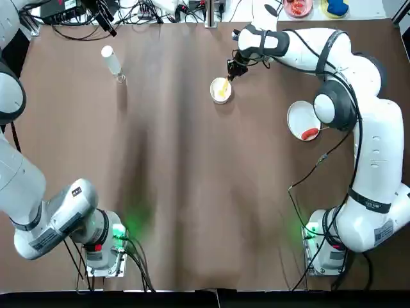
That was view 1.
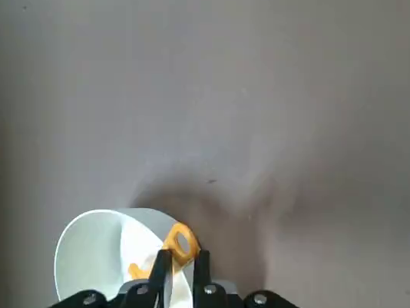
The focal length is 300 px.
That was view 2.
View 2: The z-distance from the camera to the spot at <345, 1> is 16 cm.
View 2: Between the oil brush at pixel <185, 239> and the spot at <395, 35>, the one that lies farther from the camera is the oil brush at pixel <185, 239>.
